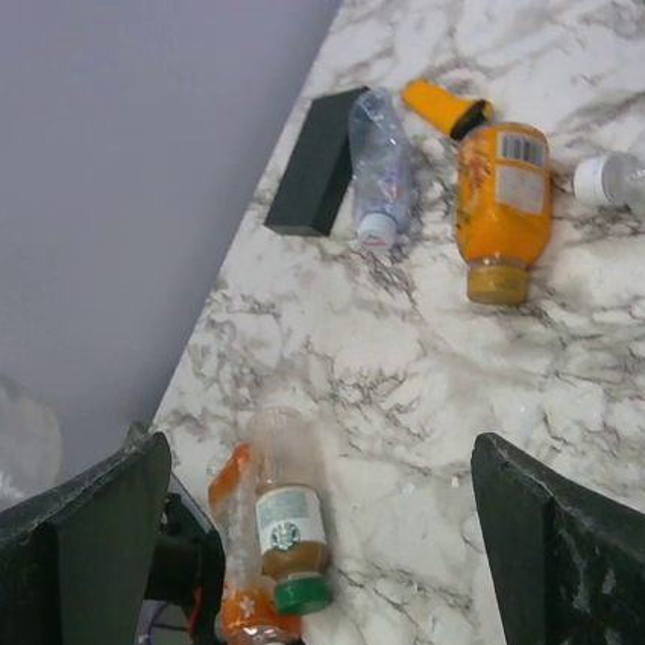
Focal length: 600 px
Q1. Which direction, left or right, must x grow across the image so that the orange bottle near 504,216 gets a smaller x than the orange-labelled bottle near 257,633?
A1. left

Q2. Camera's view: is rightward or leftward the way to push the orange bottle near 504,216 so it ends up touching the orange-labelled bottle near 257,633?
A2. leftward

